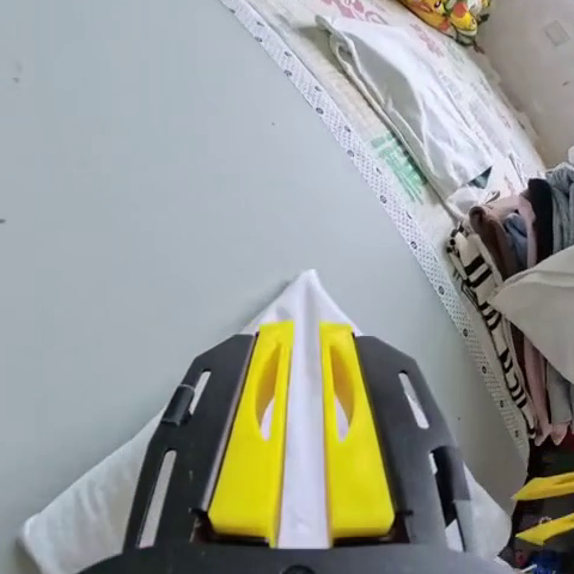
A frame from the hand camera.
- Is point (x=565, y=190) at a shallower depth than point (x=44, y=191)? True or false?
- False.
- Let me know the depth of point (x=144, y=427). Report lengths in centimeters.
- 17.0cm.
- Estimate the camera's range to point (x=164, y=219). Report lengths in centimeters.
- 21.5cm.
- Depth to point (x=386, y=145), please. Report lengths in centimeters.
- 39.8cm.
